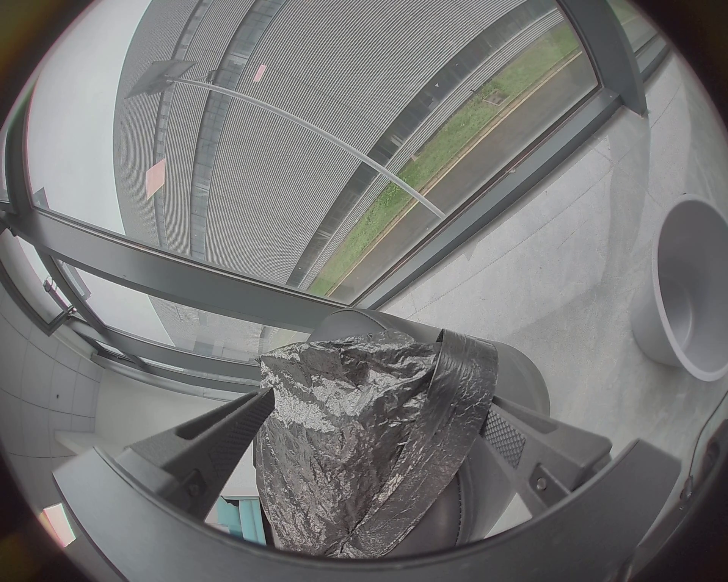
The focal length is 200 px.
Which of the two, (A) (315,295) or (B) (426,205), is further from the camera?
(A) (315,295)

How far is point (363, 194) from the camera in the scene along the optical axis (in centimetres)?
49.6

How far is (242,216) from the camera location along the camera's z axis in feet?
1.620

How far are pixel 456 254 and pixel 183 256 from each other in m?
0.952

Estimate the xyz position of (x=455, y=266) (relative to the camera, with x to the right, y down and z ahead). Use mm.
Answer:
(291, -82, 589)

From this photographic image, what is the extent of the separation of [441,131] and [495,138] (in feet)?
0.542

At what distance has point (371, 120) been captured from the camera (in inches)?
13.54

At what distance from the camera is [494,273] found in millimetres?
479

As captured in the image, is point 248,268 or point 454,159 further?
point 248,268

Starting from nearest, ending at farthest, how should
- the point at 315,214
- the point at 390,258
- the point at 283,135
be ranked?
1. the point at 283,135
2. the point at 315,214
3. the point at 390,258

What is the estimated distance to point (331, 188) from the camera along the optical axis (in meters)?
0.470

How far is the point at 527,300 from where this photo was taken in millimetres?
391

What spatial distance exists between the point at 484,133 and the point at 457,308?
49.1 cm

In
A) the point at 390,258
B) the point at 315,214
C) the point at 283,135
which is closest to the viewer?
the point at 283,135

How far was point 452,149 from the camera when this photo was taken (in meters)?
0.405

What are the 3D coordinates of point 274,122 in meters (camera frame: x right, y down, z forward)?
(-0.192, -0.365, 0.320)

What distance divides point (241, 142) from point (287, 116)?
0.125m

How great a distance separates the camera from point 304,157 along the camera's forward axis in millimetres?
396

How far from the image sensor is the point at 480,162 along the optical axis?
43.2 centimetres

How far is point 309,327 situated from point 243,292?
0.306 metres

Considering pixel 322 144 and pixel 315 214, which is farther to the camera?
pixel 315 214

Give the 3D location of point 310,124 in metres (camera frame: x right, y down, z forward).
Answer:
(-0.115, -0.363, 0.337)

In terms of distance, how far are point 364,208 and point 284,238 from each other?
0.265 m
